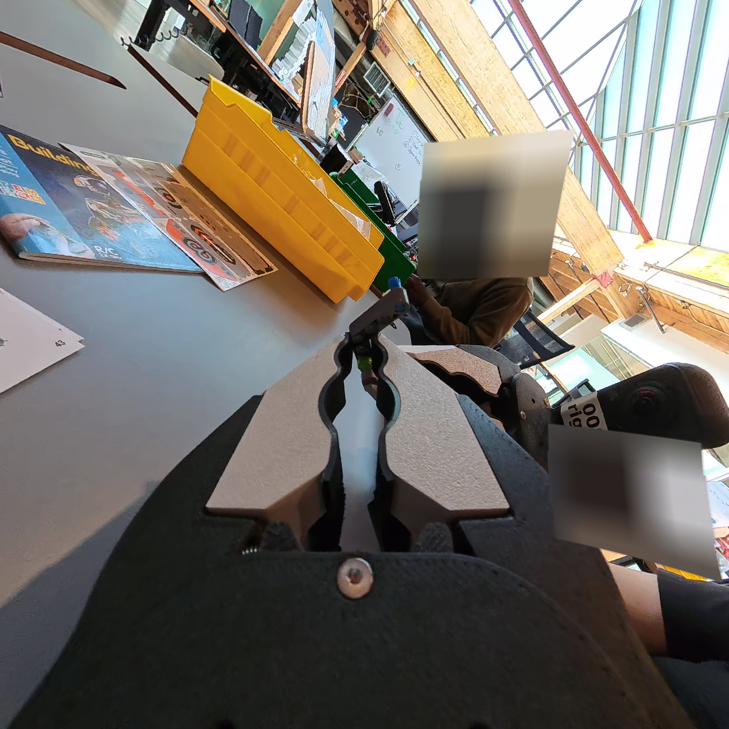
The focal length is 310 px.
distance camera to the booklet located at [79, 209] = 21.4 cm
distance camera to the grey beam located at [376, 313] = 12.5 cm
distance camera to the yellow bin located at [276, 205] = 39.9 cm
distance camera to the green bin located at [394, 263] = 74.0 cm
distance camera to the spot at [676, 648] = 28.0 cm
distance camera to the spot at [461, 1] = 446.2 cm
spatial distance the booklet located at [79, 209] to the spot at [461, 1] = 689.6 cm
